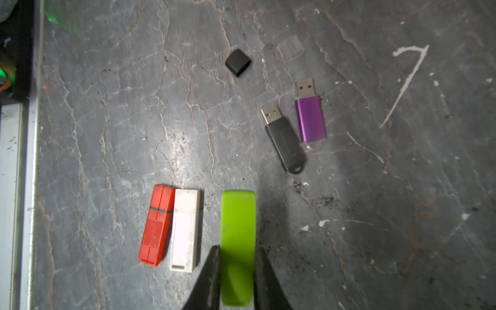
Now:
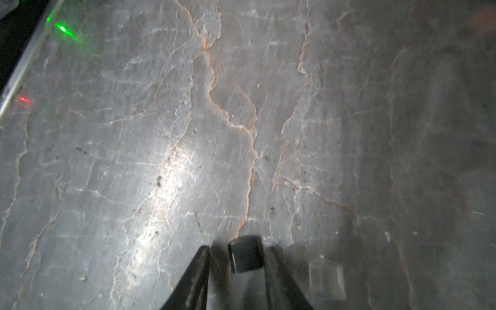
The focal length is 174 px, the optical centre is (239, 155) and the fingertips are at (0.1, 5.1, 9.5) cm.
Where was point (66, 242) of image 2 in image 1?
[123, 126]
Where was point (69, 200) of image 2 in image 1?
[112, 102]
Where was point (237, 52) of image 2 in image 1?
out of view
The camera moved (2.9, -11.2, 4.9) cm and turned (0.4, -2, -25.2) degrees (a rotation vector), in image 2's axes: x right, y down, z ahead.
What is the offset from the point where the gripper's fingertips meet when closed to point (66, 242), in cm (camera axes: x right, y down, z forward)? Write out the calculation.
Same point in image 1: (123, 126)
Lens distortion: small
Corrected for the turn = (123, 126) rotated by (-0.4, 2, 25.2) degrees = (154, 84)
Disparity in y = 84 - 242 = -158 px
Pixels from centre = 84 - 155 = -71 px
Depth = (focal length * move down - pixels from centre * move ahead) / disparity = (174 * (-11.2) - (-71) * 4.9) / (-158) = (-1948.8 - (-347.9)) / (-158) = -1600.9 / (-158) = 10.1 cm
Right of the camera ≈ -10.0 cm
Down from the camera ≈ 4.8 cm
From the fingertips = (right, down, depth) - fingertips = (-10.0, 4.8, 10.1) - (0.1, 5.1, 9.5) = (-10.1, -0.3, 0.6) cm
Would closing now pinch that exact spot? no
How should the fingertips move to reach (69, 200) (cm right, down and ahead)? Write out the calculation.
Same point in image 1: (112, 102)
Lens distortion: small
Corrected for the turn = (112, 102) rotated by (-0.4, 2, 25.2) degrees = (154, 58)
Disparity in y = 58 - 200 = -142 px
Pixels from centre = 58 - 155 = -97 px
Depth = (focal length * move down - pixels from centre * move ahead) / disparity = (174 * (-11.2) - (-97) * 4.9) / (-142) = (-1948.8 - (-475.3)) / (-142) = -1473.5 / (-142) = 10.4 cm
Right of the camera ≈ -10.2 cm
Down from the camera ≈ 2.5 cm
From the fingertips = (right, down, depth) - fingertips = (-10.2, 2.5, 10.4) - (0.1, 5.1, 9.5) = (-10.3, -2.6, 0.9) cm
Would closing now pinch that exact spot? no
